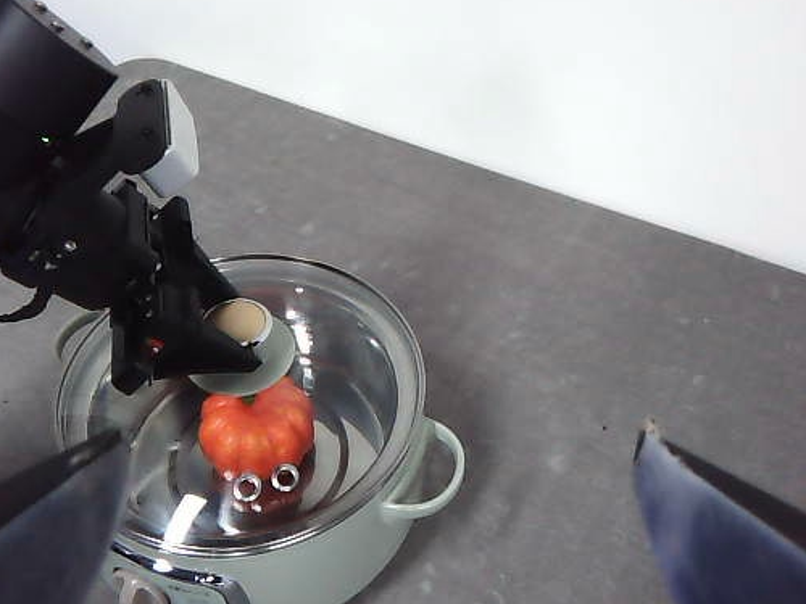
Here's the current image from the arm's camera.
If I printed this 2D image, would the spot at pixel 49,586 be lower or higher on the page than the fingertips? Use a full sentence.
In the 2D image, the spot at pixel 49,586 appears lower than the fingertips.

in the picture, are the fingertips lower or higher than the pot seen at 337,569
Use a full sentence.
In the picture, the fingertips appear higher than the pot seen at 337,569.

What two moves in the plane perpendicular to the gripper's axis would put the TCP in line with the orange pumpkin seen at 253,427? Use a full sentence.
To line the gripper up with the orange pumpkin seen at 253,427 in its own frame, it should move 8.7 cm left and 18.1 cm down.

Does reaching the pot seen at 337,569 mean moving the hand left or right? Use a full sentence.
To bring the tool in line with the pot seen at 337,569, nudge it left.

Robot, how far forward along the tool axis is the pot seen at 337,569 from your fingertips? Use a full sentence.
In the gripper's forward direction, the gap from the tips to the pot seen at 337,569 measures 24.8 cm.

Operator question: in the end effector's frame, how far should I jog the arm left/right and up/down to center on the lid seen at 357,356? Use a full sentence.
To line the gripper up with the lid seen at 357,356 in its own frame, it should move 1.9 cm left and 16.4 cm down.

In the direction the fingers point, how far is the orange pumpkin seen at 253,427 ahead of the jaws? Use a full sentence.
The axial distance from the jaws to the orange pumpkin seen at 253,427 is 31.5 cm.

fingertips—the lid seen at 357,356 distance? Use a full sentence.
The lid seen at 357,356 sits 42.4 cm from the gripper's fingertips.

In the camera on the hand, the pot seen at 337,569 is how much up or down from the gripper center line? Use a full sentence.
In the wrist view, the vertical jog that puts the tool tip in line with the pot seen at 337,569 is 24.3 cm down.

